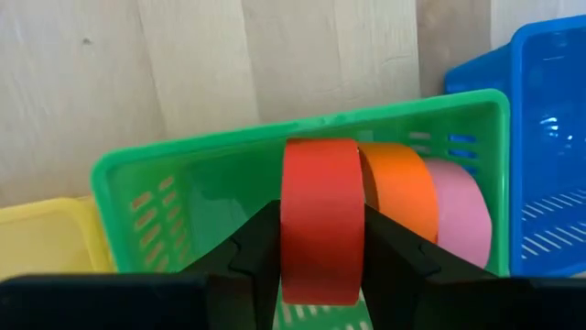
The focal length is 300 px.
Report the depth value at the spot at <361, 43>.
Approximately 169 mm.

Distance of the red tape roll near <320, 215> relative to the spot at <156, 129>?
Approximately 111 mm.

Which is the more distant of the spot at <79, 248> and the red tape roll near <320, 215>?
The spot at <79, 248>.

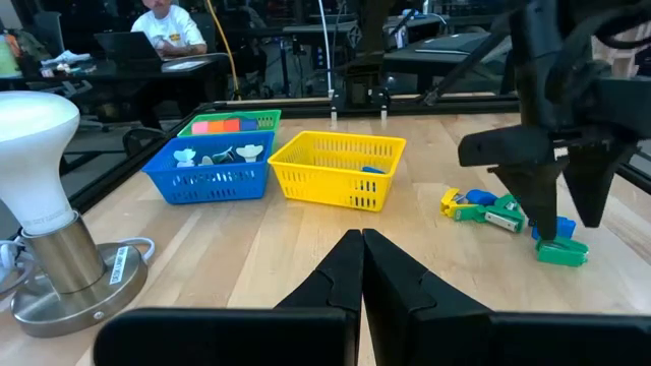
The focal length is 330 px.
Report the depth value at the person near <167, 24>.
Approximately 2107 mm.

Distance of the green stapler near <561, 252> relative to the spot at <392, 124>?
Approximately 419 mm.

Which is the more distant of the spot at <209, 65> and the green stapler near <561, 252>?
The spot at <209, 65>.

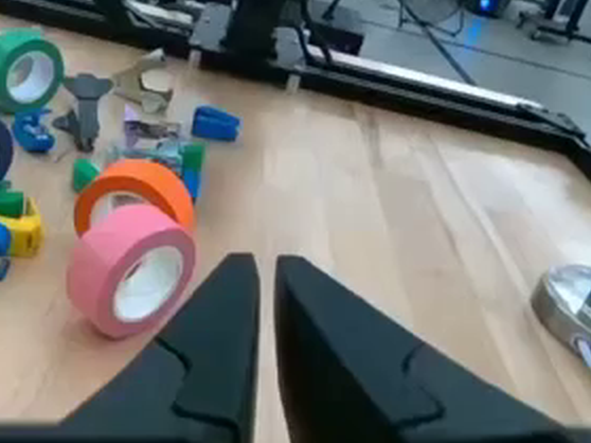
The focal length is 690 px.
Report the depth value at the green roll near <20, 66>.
Approximately 484 mm.

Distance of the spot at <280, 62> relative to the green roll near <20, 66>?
Approximately 311 mm.

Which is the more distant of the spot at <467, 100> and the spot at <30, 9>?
The spot at <467, 100>.

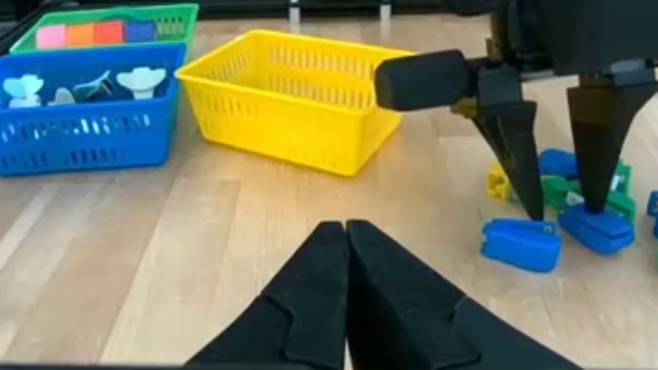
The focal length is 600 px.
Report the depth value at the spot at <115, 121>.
Approximately 391 mm.

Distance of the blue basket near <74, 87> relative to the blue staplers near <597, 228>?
Approximately 377 mm.

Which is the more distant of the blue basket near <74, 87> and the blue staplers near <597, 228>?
The blue basket.

